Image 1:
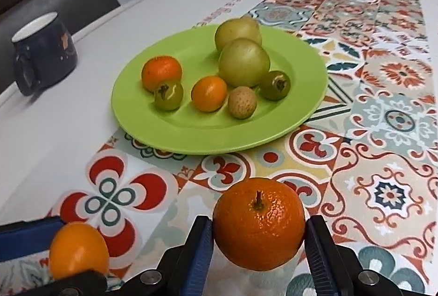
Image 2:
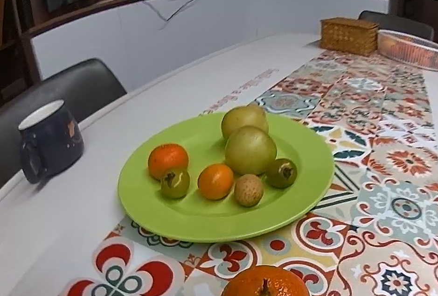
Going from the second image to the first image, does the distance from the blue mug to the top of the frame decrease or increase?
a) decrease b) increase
a) decrease
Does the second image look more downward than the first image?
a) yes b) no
b) no
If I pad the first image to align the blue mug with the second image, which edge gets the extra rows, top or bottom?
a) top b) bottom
a) top
